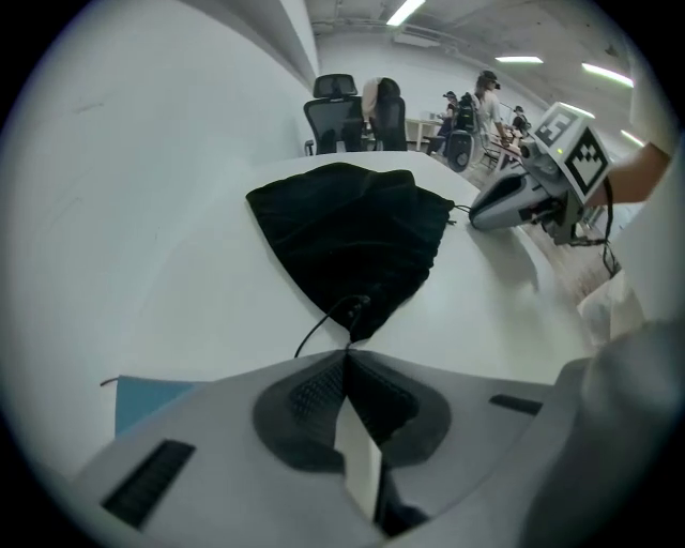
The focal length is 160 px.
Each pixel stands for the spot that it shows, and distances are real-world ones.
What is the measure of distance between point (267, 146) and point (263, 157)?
3.21 inches

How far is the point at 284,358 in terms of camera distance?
0.11 metres

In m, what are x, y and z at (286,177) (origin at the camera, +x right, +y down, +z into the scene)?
(-0.139, -0.238, 0.351)

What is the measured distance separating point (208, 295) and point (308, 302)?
0.409 ft

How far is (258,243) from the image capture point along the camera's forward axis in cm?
20.3

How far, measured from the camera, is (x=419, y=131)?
3.19 metres

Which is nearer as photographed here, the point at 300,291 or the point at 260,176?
the point at 300,291

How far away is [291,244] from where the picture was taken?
0.18 metres

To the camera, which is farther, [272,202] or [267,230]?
[272,202]

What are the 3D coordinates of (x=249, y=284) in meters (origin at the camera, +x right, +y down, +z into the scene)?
(-0.101, 0.011, 0.162)

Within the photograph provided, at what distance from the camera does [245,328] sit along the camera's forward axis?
0.13 meters

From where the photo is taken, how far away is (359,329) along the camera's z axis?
4.88 inches

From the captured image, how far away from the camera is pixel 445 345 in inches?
4.43

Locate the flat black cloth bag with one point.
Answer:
(347, 230)

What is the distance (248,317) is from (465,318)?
0.655ft

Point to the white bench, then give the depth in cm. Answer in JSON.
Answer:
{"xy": [227, 289], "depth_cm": 15.9}

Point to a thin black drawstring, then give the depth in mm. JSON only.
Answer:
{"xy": [321, 324], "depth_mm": 130}

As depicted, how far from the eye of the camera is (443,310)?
0.429 feet

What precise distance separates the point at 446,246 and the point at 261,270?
0.22m

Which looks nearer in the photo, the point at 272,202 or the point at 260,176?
the point at 272,202
